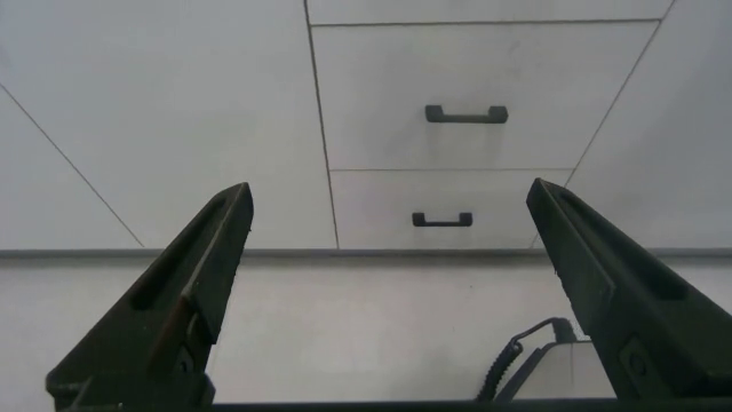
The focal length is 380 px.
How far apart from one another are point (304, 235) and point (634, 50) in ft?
1.78

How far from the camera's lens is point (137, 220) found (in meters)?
0.65

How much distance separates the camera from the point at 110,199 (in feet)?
1.97

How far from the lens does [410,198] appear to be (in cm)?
60.4

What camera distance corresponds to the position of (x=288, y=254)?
82.4 cm

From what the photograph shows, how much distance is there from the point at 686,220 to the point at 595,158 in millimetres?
306

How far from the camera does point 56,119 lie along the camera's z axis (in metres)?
0.47

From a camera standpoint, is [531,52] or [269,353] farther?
[269,353]

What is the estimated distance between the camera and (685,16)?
0.38 metres

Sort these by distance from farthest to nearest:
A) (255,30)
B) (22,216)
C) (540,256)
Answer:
(540,256) > (22,216) > (255,30)

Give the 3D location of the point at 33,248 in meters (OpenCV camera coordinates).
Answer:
(-0.661, 0.077, 0.728)

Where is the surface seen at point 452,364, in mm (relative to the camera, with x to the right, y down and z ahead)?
(164, 287, 690)

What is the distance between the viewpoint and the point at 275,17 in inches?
14.81

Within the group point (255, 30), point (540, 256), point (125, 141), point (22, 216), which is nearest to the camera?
point (255, 30)

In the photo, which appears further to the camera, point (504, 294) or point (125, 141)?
point (504, 294)

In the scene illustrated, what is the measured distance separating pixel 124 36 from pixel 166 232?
1.258 feet

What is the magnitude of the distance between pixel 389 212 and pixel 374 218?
29 millimetres

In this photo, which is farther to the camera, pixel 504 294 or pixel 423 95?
pixel 504 294

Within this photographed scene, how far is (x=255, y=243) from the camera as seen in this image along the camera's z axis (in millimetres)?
705

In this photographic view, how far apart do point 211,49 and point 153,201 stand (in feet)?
1.03

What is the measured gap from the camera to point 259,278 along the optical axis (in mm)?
793

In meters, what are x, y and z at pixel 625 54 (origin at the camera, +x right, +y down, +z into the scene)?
(0.292, -0.175, 0.409)

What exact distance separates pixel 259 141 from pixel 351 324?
0.41 metres
